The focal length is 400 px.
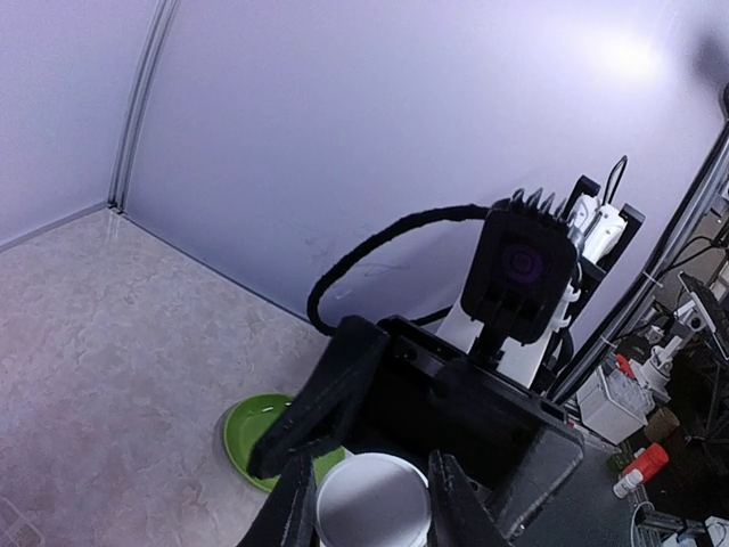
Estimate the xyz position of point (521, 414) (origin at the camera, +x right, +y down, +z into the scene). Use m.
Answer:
(0.061, 0.055, 0.144)

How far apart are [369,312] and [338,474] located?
0.672 metres

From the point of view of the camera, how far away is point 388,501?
83 millimetres

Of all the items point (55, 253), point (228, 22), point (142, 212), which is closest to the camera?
point (55, 253)

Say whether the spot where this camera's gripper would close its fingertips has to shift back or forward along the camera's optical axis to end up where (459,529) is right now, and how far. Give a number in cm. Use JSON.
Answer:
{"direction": "back", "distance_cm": 3.3}

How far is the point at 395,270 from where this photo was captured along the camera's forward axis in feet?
2.354

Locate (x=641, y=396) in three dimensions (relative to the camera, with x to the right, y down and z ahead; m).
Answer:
(0.610, 0.270, 0.718)

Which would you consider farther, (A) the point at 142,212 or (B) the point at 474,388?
(A) the point at 142,212

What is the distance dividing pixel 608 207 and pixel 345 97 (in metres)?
0.440

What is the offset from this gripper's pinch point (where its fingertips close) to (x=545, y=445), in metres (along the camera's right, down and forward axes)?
(0.065, 0.013, 0.036)

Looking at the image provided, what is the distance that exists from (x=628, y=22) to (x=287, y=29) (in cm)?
57.1

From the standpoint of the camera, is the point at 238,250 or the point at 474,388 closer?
the point at 474,388

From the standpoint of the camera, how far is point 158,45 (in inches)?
24.46

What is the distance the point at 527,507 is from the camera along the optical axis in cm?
10.8

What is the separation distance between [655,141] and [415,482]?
2.309 ft

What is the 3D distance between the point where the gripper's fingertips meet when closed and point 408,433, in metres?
0.083

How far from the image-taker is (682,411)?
244.9 cm

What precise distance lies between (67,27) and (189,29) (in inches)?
9.72

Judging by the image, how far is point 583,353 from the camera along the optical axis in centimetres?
69.1

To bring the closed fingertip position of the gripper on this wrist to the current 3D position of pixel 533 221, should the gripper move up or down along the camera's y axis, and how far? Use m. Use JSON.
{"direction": "up", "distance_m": 0.068}

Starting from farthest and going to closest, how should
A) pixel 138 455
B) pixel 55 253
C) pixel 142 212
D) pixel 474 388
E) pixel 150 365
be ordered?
1. pixel 142 212
2. pixel 55 253
3. pixel 150 365
4. pixel 138 455
5. pixel 474 388

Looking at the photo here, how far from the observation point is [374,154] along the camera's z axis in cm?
64.6

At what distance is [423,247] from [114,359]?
51.5cm

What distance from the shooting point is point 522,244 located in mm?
128

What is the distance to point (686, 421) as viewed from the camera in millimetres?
2352

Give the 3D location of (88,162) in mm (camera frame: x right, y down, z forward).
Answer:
(-538, -216, 633)

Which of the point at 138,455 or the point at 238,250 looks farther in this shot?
the point at 238,250
